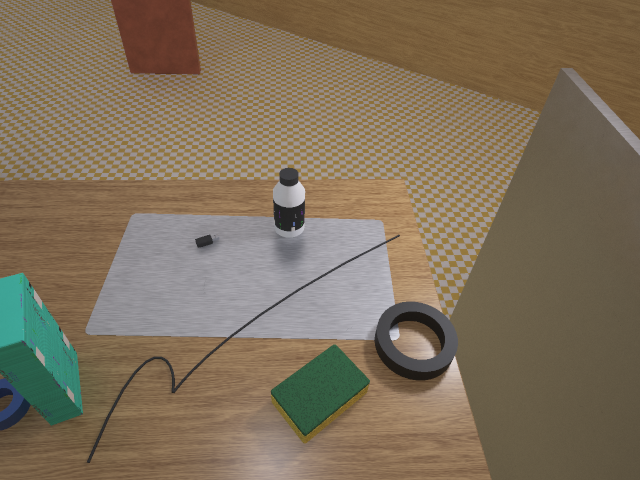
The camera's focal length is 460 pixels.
The camera's distance to point (424, 207) comes out to 202.8 cm.
Comparing the sponge at (319, 392) and point (78, 196), the smaller distance from the camera belongs to the sponge at (319, 392).
In the depth comparison of the bottle at (289, 204) and point (39, 377), the closer one is point (39, 377).
In this photo, of point (44, 391) and point (309, 108), the more distant one is point (309, 108).
